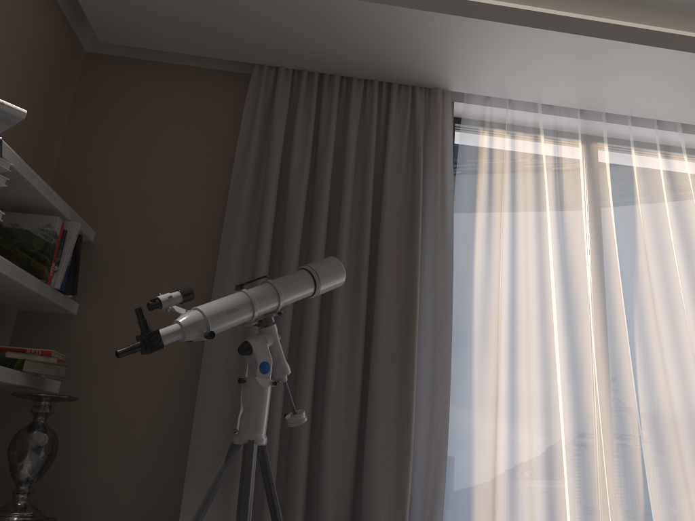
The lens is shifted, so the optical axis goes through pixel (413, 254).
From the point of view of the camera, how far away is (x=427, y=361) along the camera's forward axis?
2.56 metres

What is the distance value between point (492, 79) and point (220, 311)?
6.02ft

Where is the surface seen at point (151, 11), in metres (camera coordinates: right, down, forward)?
(-1.14, -1.06, 2.60)

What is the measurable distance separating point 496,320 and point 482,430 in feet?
1.60

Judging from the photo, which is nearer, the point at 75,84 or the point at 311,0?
the point at 311,0

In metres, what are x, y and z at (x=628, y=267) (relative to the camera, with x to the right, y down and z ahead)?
(1.08, 0.07, 2.99)

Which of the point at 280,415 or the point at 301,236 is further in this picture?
the point at 301,236

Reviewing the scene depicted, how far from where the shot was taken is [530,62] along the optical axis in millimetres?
2805

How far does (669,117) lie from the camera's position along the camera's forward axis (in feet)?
10.4

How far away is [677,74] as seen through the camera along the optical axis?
2.83m

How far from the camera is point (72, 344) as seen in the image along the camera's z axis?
8.17ft

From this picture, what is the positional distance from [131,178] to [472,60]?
1.67m

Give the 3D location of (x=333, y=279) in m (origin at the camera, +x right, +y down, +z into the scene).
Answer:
(-0.28, 0.09, 2.13)

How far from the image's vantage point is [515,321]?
9.08 feet

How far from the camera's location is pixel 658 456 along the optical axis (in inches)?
107

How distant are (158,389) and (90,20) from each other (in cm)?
167

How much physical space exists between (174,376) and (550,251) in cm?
178

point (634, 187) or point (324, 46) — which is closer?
point (324, 46)

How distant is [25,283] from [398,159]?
1.61 m

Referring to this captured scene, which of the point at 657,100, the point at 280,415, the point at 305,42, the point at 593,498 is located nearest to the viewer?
the point at 280,415

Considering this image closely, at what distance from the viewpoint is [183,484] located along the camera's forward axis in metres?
2.40

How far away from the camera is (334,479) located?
2.29m

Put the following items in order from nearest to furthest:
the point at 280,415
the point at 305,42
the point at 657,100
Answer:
1. the point at 280,415
2. the point at 305,42
3. the point at 657,100
